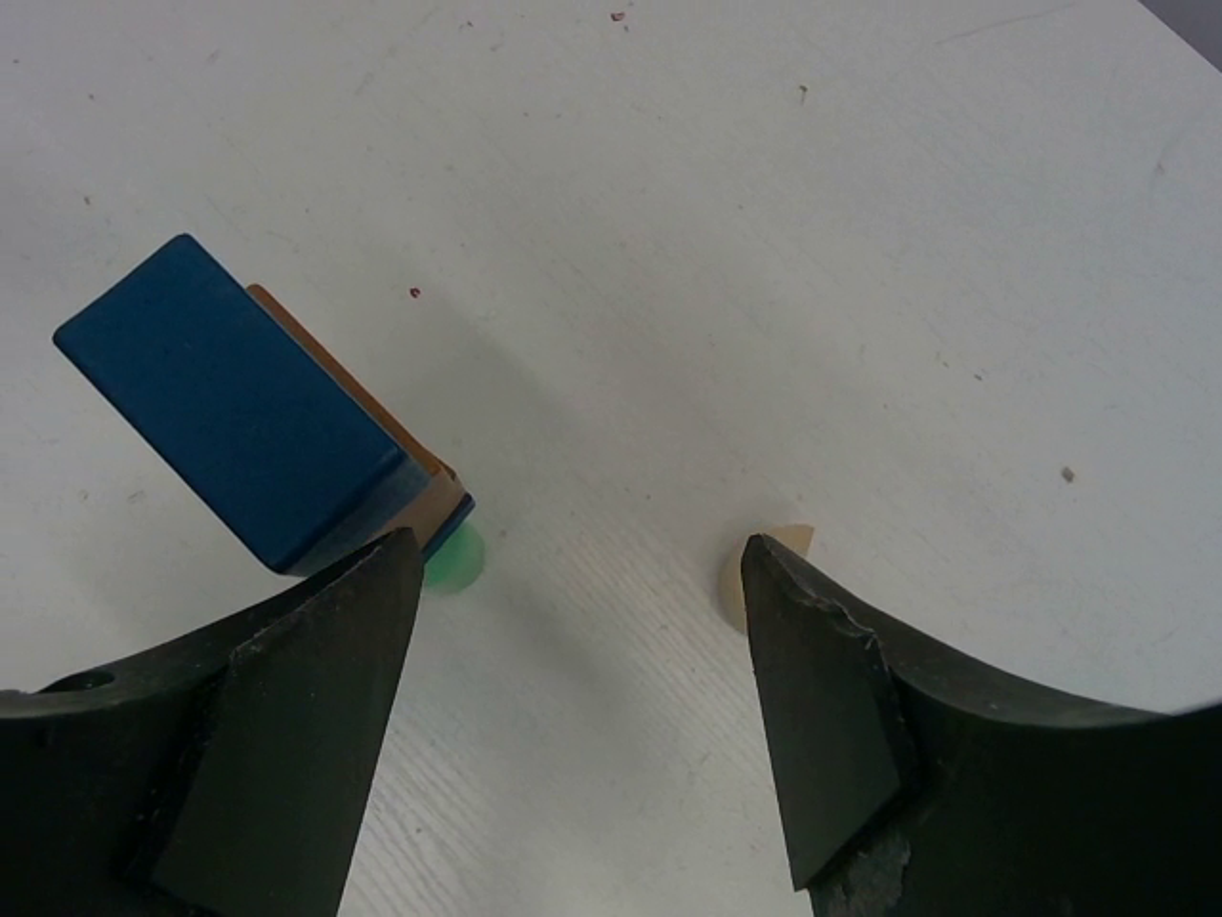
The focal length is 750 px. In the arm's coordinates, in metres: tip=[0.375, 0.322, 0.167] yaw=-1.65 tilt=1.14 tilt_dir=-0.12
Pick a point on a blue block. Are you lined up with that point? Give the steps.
Blue block: at (201, 371)
Spot straight below the gripper: (564, 605)
Gap right in the image ~ -0.067 m
Gap up in the image ~ 0.027 m
Image right, in the arm's axes = (cos(yaw), sin(yaw)) = (cos(-1.65), sin(-1.65)) = (-0.079, -0.997)
Image up, in the arm's axes = (-sin(yaw), cos(yaw)) = (0.997, -0.079)
Move = gap right * image right + gap up * image up = -0.067 * (-0.079, -0.997) + 0.027 * (0.997, -0.079) = (0.032, 0.065) m
New position = tip + move = (0.375, 0.322) + (0.032, 0.065) = (0.407, 0.387) m
Distance to move = sqrt(0.032**2 + 0.065**2) = 0.072 m
Lined up (within 0.02 m)? 0.072 >= 0.02, so no
